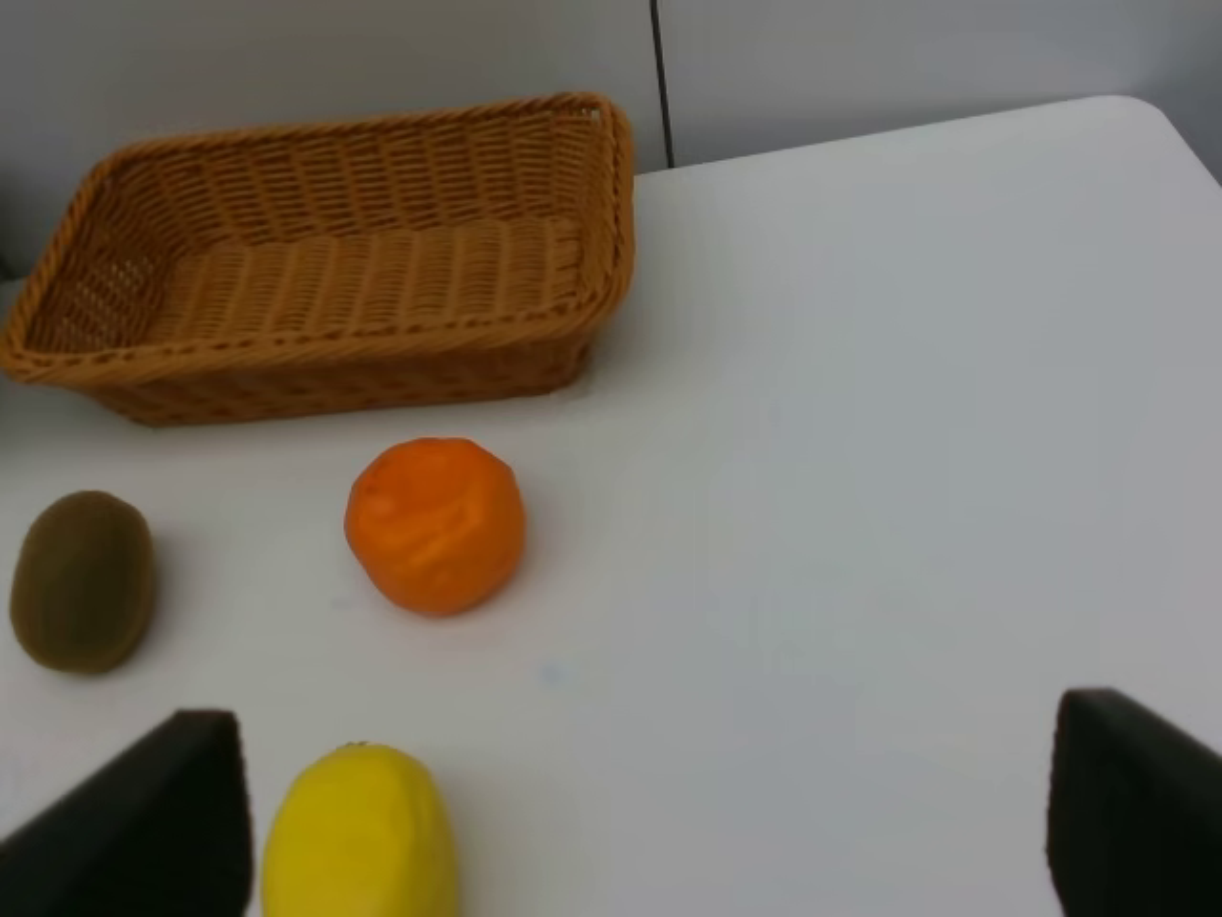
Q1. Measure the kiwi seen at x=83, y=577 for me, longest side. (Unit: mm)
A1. 75 millimeters

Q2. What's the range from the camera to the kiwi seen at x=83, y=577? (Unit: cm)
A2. 46.7 centimeters

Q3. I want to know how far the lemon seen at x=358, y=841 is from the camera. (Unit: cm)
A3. 34.9 centimeters

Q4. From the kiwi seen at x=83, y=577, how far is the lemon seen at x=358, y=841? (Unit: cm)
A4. 19.1 centimeters

